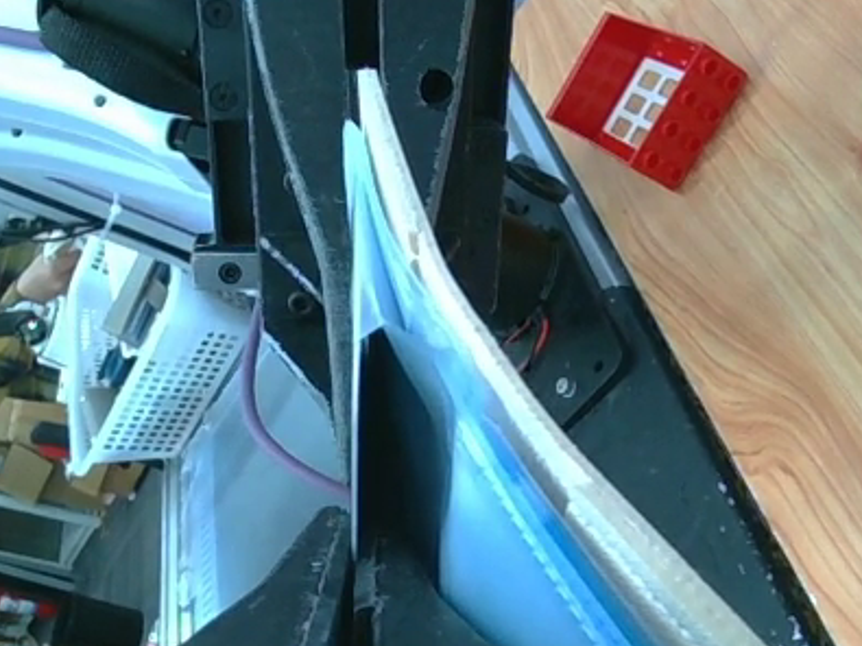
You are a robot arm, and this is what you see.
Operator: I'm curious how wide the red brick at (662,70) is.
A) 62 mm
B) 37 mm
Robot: A)
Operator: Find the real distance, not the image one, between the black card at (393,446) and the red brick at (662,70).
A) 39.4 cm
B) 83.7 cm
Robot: A)
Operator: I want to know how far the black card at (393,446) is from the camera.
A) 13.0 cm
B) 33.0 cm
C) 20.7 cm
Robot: A)
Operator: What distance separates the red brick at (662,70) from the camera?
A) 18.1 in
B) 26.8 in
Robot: A)
